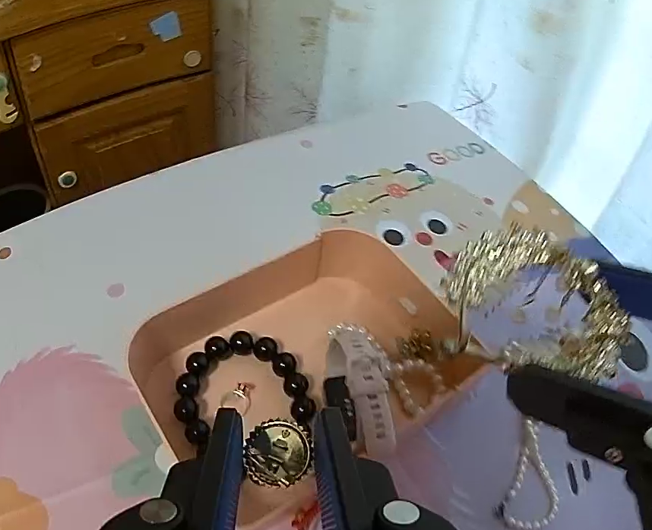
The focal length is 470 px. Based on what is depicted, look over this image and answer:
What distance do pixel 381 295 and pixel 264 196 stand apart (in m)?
0.14

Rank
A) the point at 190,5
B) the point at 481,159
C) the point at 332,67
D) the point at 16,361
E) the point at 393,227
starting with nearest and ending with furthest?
1. the point at 16,361
2. the point at 393,227
3. the point at 481,159
4. the point at 332,67
5. the point at 190,5

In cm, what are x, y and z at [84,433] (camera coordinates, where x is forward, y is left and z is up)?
(23.7, 14.1, -9.8)

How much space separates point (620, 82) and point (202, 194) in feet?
1.28

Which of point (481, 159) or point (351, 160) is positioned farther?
point (481, 159)

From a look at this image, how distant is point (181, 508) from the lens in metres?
0.07

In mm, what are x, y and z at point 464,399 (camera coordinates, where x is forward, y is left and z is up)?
(289, -93, -86)

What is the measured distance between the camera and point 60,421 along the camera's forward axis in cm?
23.8

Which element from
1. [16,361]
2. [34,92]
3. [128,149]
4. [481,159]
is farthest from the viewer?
[128,149]

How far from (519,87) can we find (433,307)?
0.29m

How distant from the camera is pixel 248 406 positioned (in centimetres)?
26.4

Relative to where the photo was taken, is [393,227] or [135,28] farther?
[135,28]

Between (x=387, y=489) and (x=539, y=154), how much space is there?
1.512 ft

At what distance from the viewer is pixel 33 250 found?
0.32 m

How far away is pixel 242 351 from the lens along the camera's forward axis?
0.28 m

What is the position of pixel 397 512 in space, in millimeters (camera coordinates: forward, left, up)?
(76, -14, -44)

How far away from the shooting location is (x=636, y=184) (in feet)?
1.19

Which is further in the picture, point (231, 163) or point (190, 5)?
point (190, 5)

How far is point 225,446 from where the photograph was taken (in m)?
0.10

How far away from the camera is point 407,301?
301mm

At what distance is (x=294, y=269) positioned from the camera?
1.000 feet

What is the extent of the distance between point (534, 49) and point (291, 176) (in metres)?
0.27

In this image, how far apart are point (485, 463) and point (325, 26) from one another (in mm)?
493
